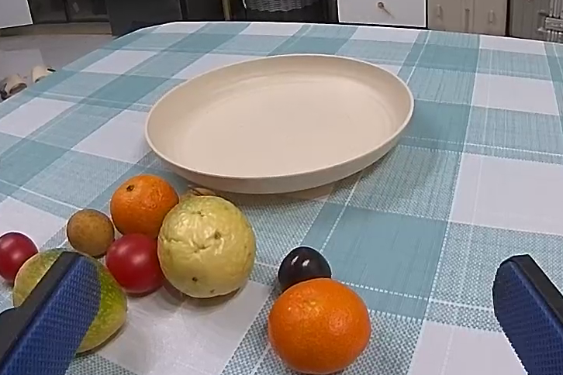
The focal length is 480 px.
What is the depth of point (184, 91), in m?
0.415
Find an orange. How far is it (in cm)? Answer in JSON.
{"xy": [319, 322], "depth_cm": 17.9}
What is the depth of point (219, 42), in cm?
62.2
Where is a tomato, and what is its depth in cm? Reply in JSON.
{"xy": [134, 266], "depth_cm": 22.8}
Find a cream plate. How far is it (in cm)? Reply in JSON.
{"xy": [276, 122], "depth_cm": 39.6}
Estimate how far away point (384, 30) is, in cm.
60.5
